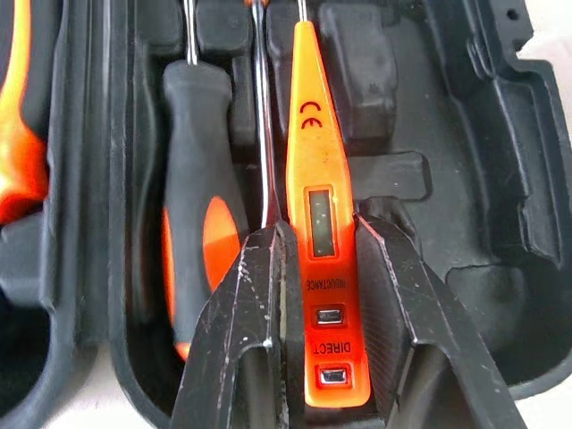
What depth would a depth sensor at the camera report for pixel [113, 270] in mm? No need to be exact.
Answer: It's roughly 89 millimeters from the lens.
Tell me the distance from the viewpoint to the slim orange tester screwdriver at pixel [320, 215]. Report lengths in mm. No need to be exact.
Answer: Around 95 millimeters.
Pixel [397, 338] vs pixel [365, 217], which is nearer the lens?
Answer: I'd say pixel [397, 338].
Let me know whether pixel [224, 150] is farther from the camera than 200 millimeters.
Answer: Nope
